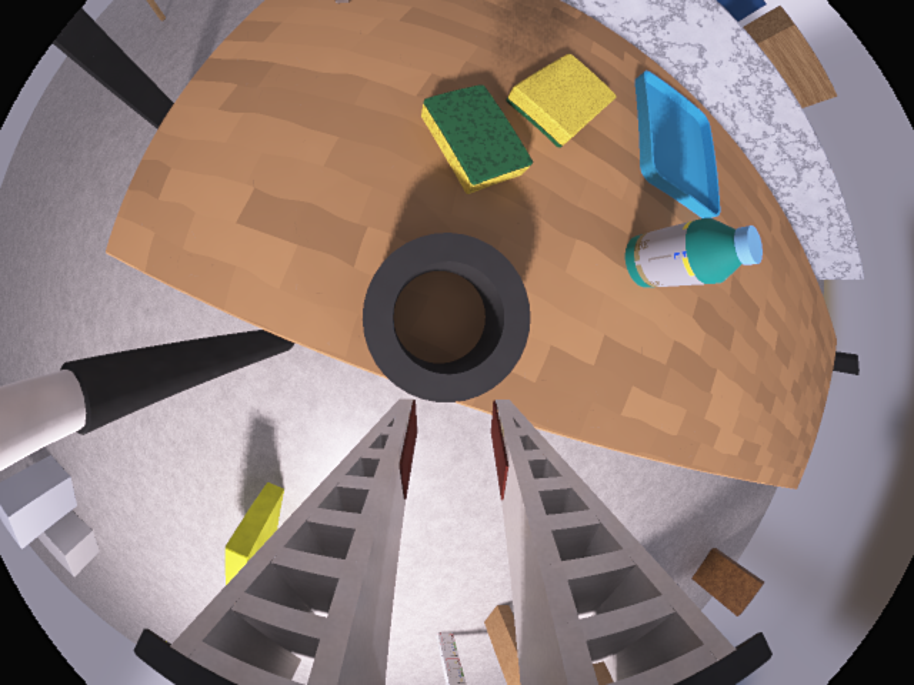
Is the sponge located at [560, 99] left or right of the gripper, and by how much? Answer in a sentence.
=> I'd say 10.3 cm to the right.
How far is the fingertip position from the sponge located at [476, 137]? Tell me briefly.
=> approx 22.9 cm
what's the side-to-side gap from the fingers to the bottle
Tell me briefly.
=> From here, 19.3 cm to the right.
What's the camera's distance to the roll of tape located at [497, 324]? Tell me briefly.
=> 22.8 cm.
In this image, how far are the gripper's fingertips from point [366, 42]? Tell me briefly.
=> approx 37.1 cm
